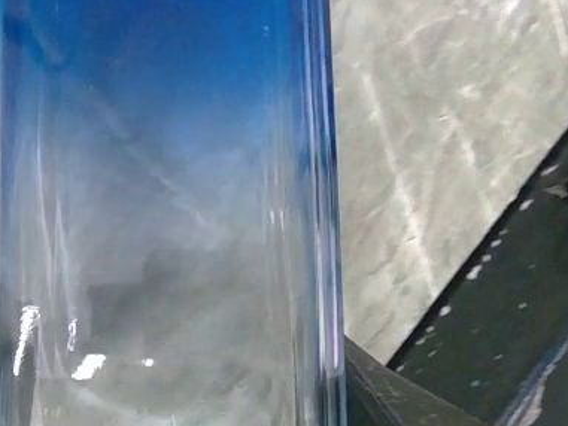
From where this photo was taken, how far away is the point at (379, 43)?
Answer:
0.245 m.
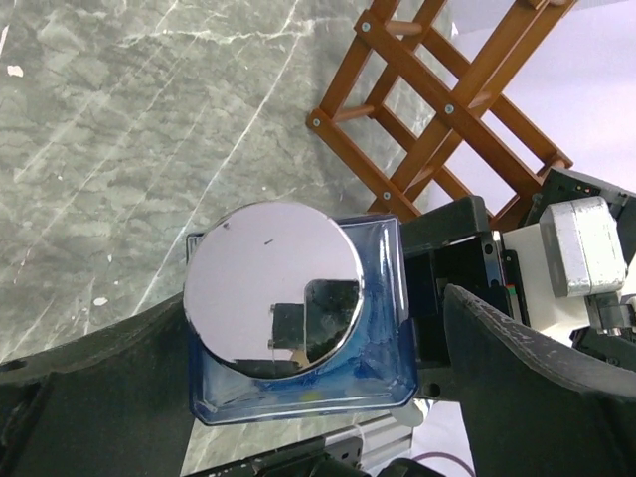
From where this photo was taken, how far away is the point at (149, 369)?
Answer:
0.097 m.
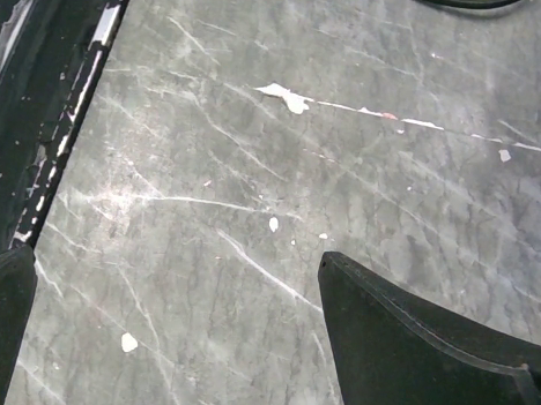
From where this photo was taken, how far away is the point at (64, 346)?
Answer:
0.268 m.
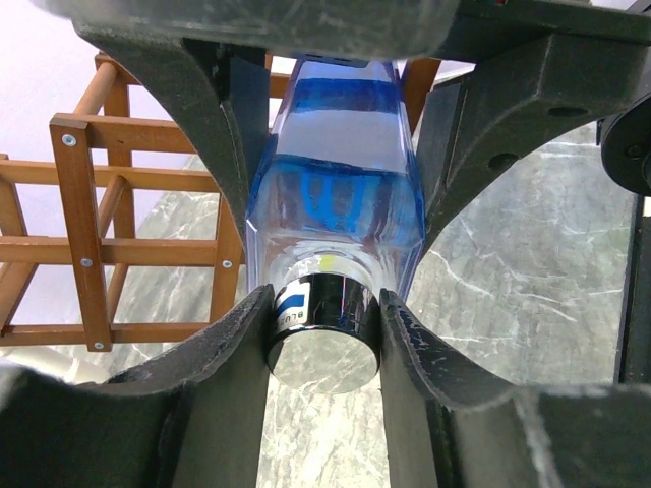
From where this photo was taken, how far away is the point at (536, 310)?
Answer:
0.275 m.
